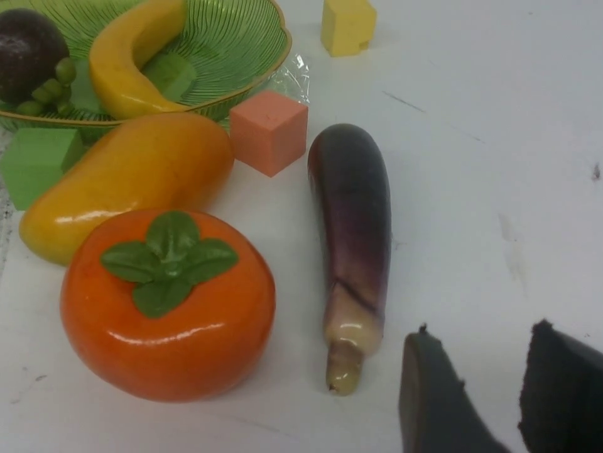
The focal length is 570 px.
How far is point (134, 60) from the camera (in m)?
0.431
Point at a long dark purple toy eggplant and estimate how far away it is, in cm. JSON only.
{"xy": [350, 207], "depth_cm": 28.1}
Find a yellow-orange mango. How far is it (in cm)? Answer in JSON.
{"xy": [130, 183], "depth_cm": 27.3}
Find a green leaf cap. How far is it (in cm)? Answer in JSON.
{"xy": [168, 308], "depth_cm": 20.8}
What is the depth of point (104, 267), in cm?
22.1
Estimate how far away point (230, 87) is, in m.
0.429
